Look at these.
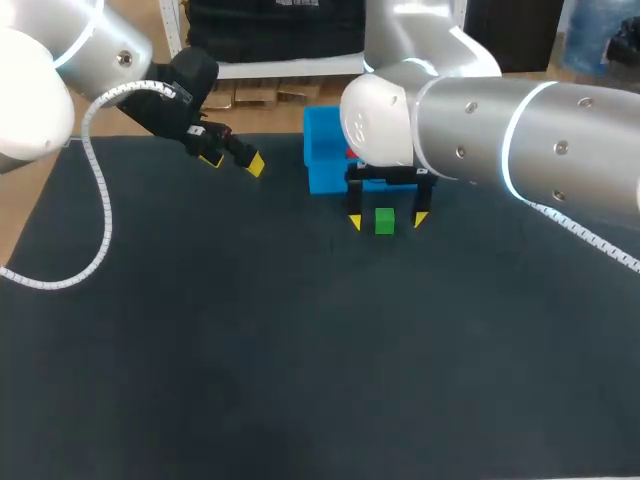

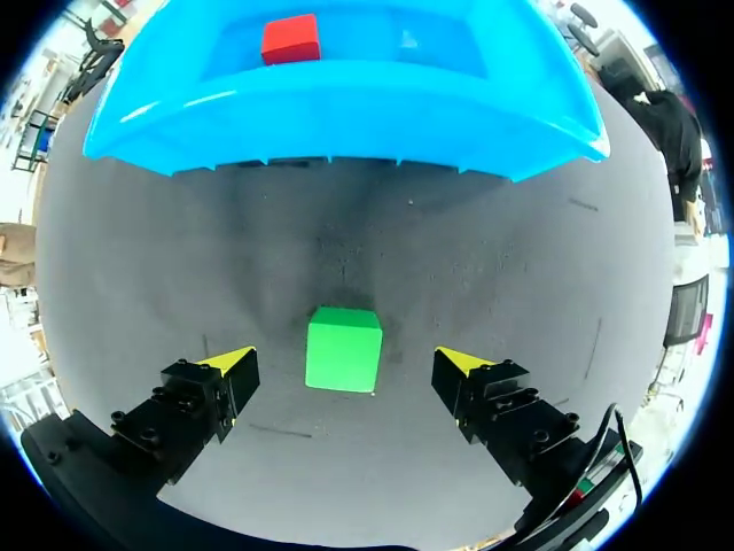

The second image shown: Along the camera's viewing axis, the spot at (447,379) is 0.089 m out.
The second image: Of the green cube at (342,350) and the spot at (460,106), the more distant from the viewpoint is the green cube at (342,350).
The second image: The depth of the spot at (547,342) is 0.120 m.
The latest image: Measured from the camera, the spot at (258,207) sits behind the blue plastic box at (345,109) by 0.054 m.
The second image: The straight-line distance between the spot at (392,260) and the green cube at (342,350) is 0.051 m.
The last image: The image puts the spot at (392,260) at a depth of 0.119 m.
